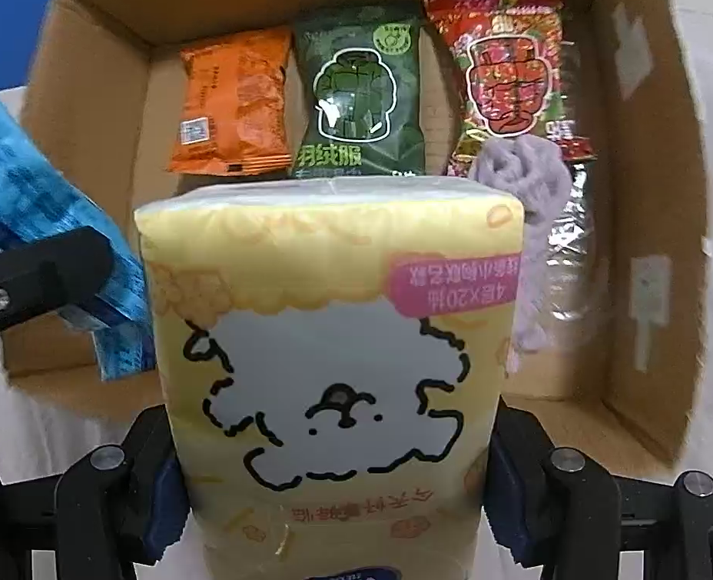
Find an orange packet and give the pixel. (237, 108)
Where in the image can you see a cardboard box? (659, 151)
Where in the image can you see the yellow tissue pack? (333, 375)
